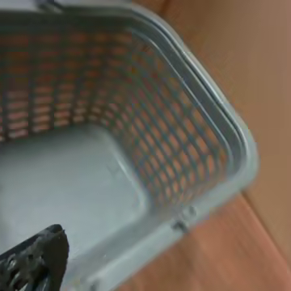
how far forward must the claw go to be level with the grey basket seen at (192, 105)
10.3 in
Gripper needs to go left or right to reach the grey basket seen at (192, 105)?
right
